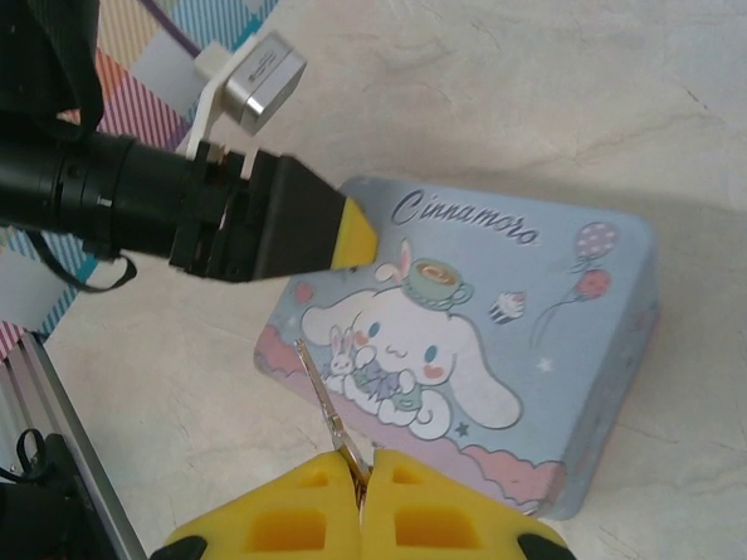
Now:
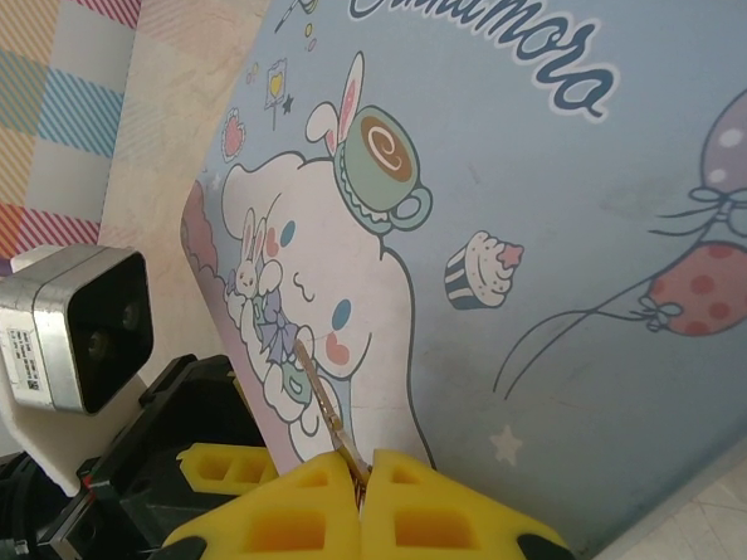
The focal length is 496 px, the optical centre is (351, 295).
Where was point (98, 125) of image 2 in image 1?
[222, 31]
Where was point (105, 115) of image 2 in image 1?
[231, 25]
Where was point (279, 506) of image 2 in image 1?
on the gripper
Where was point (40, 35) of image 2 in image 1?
out of view
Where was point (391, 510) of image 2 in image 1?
on the gripper
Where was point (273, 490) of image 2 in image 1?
on the gripper
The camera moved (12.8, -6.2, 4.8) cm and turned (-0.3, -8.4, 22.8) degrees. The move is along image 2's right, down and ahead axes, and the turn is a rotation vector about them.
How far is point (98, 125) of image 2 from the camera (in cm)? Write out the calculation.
Match in image 1: (222, 31)
Lens distortion: small
Corrected for the turn = (222, 31) rotated by (0.3, 8.4, -22.8) degrees = (207, 93)
Disparity in x = 207 − 98 = 109 px
Pixels from centre = 207 − 351 = -144 px
Depth = (focal length × move right − pixels from centre × move ahead) ÷ disparity = (496 × 12.8 − (-144) × 4.8) ÷ 109 = (6348.8 − (-691.2)) ÷ 109 = 7040 ÷ 109 = 64.6 cm
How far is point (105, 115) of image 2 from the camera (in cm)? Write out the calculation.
Match in image 1: (231, 25)
Lens distortion: small
Corrected for the turn = (231, 25) rotated by (0.3, 8.4, -22.8) degrees = (212, 83)
Disparity in x = 212 − 105 = 107 px
Pixels from centre = 212 − 351 = -139 px
Depth = (focal length × move right − pixels from centre × move ahead) ÷ disparity = (496 × 12.8 − (-139) × 4.8) ÷ 107 = (6348.8 − (-667.2)) ÷ 107 = 7016 ÷ 107 = 65.6 cm
